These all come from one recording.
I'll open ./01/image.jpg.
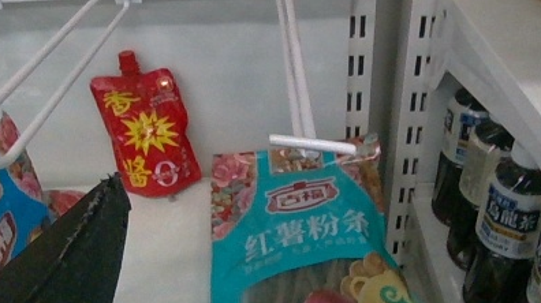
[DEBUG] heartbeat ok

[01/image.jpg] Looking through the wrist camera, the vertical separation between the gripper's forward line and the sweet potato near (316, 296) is three hundred twenty-one millimetres down.
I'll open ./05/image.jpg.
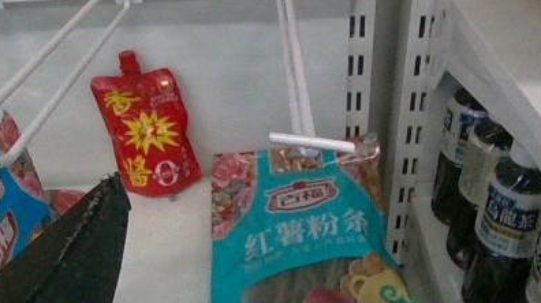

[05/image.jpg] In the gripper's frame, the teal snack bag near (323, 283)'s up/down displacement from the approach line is three hundred twenty-two millimetres down.
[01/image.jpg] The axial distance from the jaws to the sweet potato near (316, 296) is two hundred twenty-nine millimetres.
